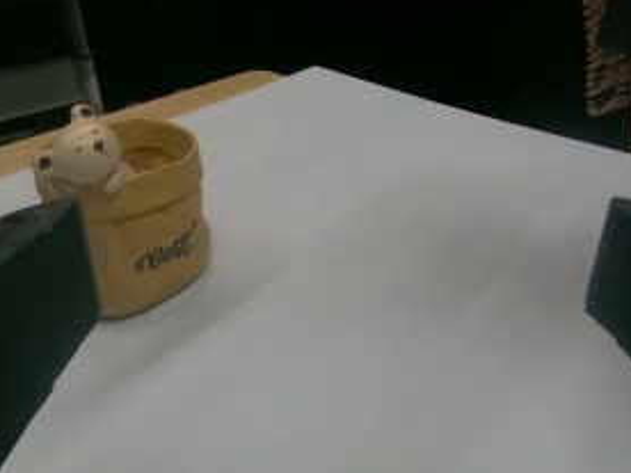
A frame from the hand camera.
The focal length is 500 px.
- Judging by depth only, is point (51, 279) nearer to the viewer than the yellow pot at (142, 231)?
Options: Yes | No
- Yes
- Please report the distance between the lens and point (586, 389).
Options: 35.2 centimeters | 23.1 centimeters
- 23.1 centimeters
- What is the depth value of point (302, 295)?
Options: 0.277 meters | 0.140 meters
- 0.277 meters
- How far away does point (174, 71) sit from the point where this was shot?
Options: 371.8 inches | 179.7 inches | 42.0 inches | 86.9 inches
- 86.9 inches
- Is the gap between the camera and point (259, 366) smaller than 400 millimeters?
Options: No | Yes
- Yes
